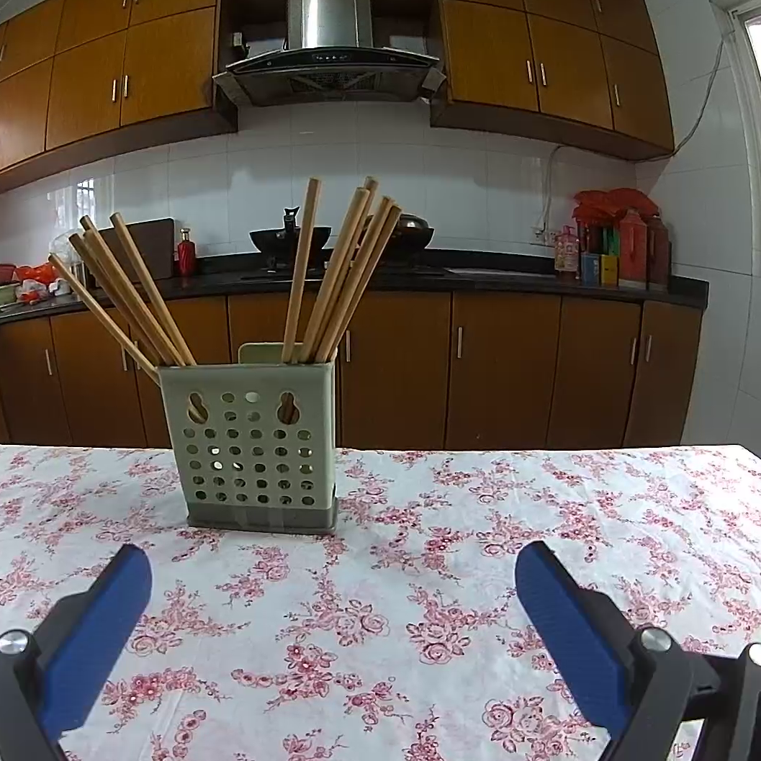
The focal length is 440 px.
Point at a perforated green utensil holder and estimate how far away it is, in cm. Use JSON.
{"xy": [250, 426], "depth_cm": 31.8}
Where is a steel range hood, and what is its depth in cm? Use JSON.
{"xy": [330, 59], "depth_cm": 117.9}
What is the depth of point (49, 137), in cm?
131.3
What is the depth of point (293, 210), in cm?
148.8
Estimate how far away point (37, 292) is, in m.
1.755
